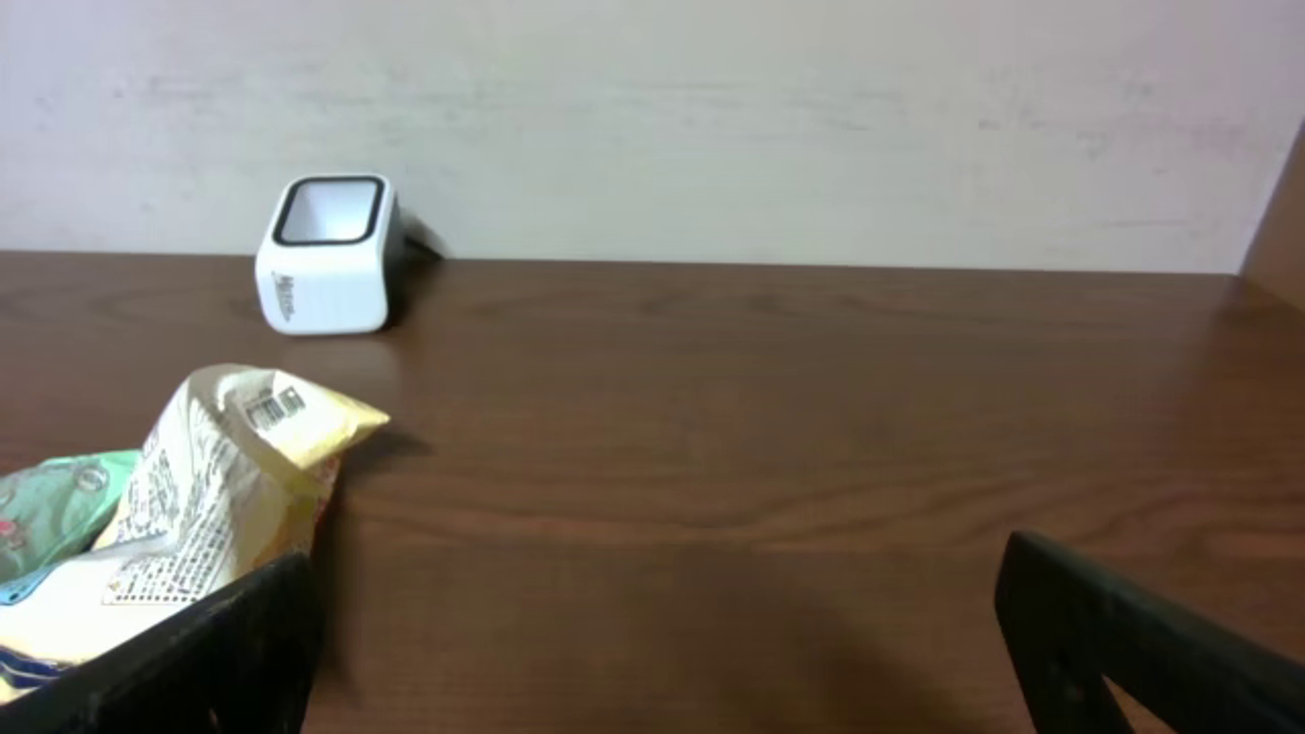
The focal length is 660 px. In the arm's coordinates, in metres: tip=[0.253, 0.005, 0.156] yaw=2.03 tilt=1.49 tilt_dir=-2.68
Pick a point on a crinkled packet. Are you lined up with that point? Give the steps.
Crinkled packet: pixel (233, 478)
Where the gripper would land if lowered straight down: below the image
Offset right in the image ~ -0.158 m
Offset up in the image ~ 0.132 m
Image right, in the arm's axes = (cos(yaw), sin(yaw)) = (cos(2.03), sin(2.03)) = (-0.443, 0.896)
Image up, in the arm's axes = (-sin(yaw), cos(yaw)) = (-0.896, -0.443)
Move = offset right * image right + offset up * image up = -0.158 * (-0.443, 0.896) + 0.132 * (-0.896, -0.443) = (-0.048, -0.200) m
New position = tip + move = (0.253, 0.005) + (-0.048, -0.200) = (0.205, -0.195) m
Distance to move = sqrt((-0.048)**2 + (-0.200)**2) = 0.206 m
Lined up (within 0.02 m)? 0.206 >= 0.02, so no
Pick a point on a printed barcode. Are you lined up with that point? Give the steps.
Printed barcode: pixel (274, 408)
Where the gripper would land if lowered straight down: below the image
Offset right in the image ~ -0.178 m
Offset up in the image ~ 0.199 m
Image right, in the arm's axes = (cos(yaw), sin(yaw)) = (cos(2.03), sin(2.03)) = (-0.443, 0.896)
Image up, in the arm's axes = (-sin(yaw), cos(yaw)) = (-0.896, -0.443)
Move = offset right * image right + offset up * image up = -0.178 * (-0.443, 0.896) + 0.199 * (-0.896, -0.443) = (-0.099, -0.248) m
New position = tip + move = (0.253, 0.005) + (-0.099, -0.248) = (0.154, -0.243) m
Distance to move = sqrt((-0.099)**2 + (-0.248)**2) = 0.267 m
Lined up (within 0.02 m)? 0.267 >= 0.02, so no
